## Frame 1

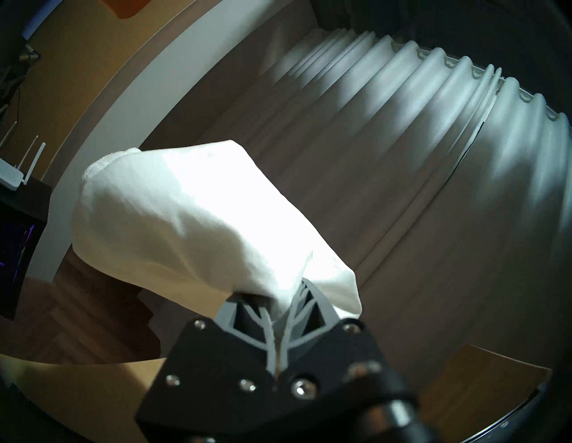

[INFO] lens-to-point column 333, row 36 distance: 162.4 centimeters
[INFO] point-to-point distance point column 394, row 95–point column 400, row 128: 27.3 centimeters
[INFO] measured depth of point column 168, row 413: 4.3 centimeters
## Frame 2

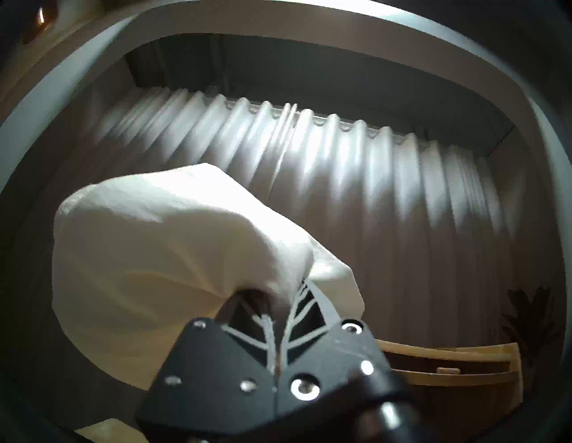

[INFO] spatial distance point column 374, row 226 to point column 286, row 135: 96.5 centimeters
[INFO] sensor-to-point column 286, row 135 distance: 170.5 centimeters
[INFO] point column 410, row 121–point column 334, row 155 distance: 133.3 centimeters
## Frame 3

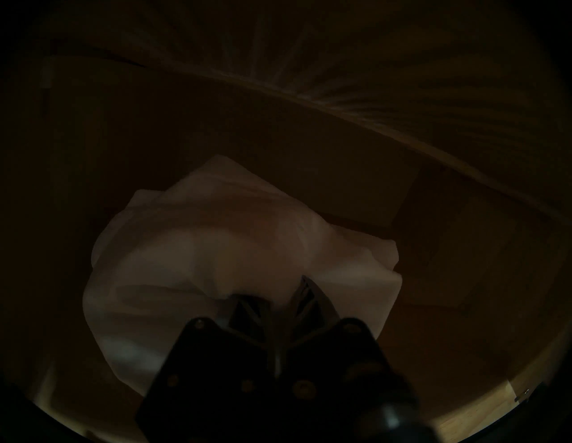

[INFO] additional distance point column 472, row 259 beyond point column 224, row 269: 13.0 centimeters
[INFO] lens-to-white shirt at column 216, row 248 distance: 10.4 centimeters
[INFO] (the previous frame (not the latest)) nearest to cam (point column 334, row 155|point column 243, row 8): point column 243, row 8
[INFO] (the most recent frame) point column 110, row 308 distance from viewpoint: 9.8 centimeters
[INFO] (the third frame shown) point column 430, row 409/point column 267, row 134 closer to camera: point column 430, row 409
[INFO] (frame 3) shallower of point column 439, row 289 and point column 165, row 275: point column 165, row 275
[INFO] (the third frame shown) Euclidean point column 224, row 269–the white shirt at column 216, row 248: 1.1 centimeters
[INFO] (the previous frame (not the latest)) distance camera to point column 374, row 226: 137.9 centimeters
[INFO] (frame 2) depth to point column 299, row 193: 147.3 centimeters
